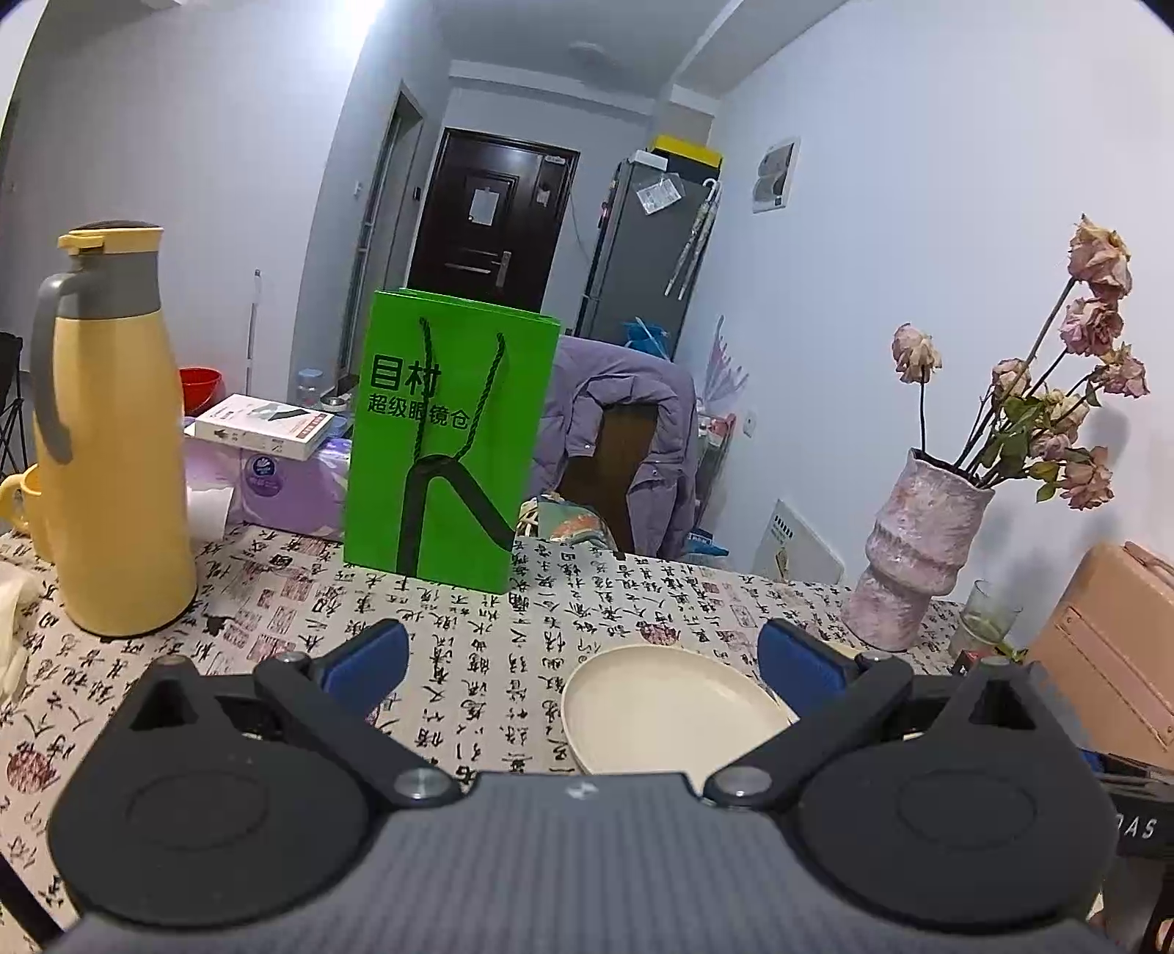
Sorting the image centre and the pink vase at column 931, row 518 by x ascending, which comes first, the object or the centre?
the centre

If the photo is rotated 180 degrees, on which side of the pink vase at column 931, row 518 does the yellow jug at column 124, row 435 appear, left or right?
right

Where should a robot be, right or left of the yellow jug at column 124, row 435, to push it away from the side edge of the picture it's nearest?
left

